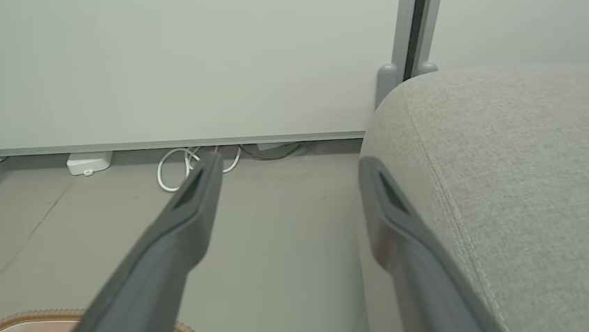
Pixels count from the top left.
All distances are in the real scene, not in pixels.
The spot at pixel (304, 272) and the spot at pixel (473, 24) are 548 millimetres apart.
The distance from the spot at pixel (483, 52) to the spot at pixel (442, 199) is 529 millimetres.
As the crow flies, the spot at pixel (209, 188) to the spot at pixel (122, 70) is 685 millimetres.
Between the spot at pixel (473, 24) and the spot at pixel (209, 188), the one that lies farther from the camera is the spot at pixel (473, 24).
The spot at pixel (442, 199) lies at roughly 262 millimetres from the camera.
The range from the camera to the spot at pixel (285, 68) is 667 millimetres.
